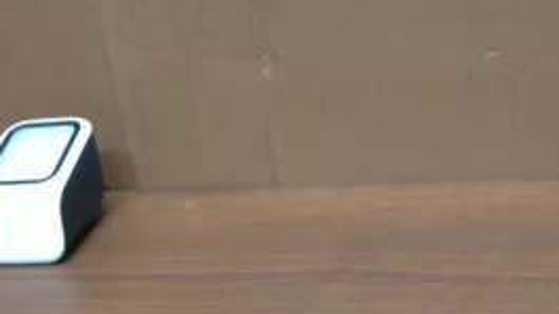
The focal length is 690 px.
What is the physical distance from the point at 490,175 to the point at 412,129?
8.1 cm

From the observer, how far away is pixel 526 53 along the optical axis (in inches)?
22.11

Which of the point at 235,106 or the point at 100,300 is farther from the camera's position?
the point at 235,106

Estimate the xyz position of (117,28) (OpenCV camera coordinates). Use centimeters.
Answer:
(-14.7, -11.6, 63.5)

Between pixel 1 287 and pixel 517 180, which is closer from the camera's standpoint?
pixel 1 287

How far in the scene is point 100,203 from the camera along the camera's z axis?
637 millimetres

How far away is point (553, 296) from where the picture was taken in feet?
1.40

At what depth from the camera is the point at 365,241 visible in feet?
1.73

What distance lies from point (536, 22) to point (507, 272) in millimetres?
212

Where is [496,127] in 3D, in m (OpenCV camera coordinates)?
(0.186, -0.025, 0.589)

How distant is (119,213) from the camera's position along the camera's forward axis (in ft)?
2.09

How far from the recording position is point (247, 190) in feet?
2.13

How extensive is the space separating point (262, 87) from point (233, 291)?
21.3 cm

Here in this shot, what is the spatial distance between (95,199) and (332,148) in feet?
0.72

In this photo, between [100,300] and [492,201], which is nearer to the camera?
[100,300]

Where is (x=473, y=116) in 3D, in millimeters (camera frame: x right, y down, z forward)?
(166, -33, 590)

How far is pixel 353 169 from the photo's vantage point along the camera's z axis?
0.63 metres

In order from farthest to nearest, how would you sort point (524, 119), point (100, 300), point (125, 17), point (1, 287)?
point (125, 17) → point (524, 119) → point (1, 287) → point (100, 300)

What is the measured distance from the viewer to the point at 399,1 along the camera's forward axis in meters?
0.57

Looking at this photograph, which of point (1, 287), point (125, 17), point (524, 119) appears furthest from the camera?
point (125, 17)

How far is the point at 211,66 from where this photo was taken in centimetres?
62.8

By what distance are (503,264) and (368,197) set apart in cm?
15.9

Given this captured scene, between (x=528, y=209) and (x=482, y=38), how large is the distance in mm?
143
